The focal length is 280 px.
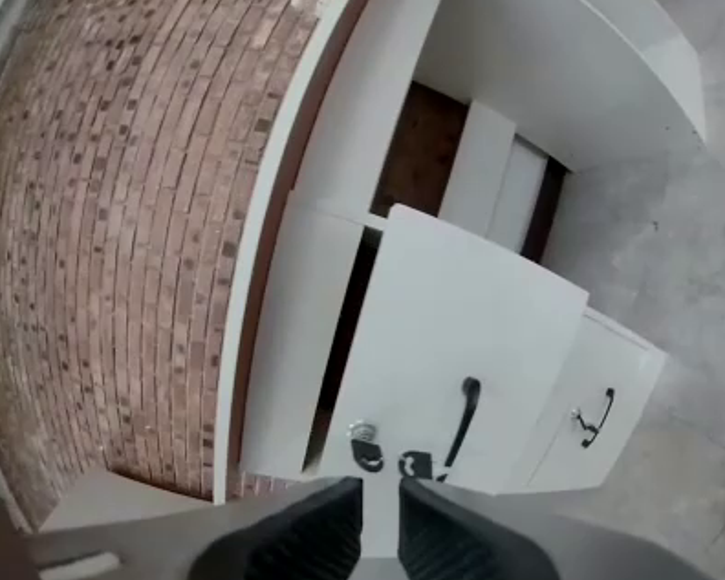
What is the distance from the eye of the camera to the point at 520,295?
0.609 feet

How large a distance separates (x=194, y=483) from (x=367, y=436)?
1231 millimetres

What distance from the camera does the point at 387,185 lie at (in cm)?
82.6

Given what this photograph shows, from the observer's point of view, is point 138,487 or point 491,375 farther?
point 138,487

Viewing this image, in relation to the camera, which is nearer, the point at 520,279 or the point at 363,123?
the point at 520,279

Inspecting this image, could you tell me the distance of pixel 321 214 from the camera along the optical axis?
0.873 feet

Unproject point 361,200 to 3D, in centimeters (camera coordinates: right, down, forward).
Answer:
(-0.1, -9.1, 28.1)

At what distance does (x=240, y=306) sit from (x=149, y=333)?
2.847 ft

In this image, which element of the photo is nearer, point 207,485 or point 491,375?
point 491,375

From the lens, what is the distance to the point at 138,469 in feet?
2.797

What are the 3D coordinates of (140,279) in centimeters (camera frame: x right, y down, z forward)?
(-71.6, -6.1, 77.5)

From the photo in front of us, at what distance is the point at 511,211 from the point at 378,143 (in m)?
0.729

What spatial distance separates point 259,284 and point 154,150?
862mm

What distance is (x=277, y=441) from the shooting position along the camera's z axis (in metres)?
0.280

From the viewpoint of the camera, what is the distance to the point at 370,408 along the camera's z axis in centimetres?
17.7

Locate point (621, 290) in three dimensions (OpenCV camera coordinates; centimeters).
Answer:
(64.7, -2.8, 54.0)

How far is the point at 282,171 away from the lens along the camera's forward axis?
21.5 centimetres

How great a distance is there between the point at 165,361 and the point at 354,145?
0.937m

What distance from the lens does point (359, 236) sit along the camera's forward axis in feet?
0.896

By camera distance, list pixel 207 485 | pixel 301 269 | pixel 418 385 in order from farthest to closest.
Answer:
1. pixel 207 485
2. pixel 301 269
3. pixel 418 385

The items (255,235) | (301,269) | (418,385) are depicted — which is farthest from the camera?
(301,269)

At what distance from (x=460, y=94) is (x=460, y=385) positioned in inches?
32.56

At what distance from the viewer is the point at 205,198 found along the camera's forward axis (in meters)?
0.774
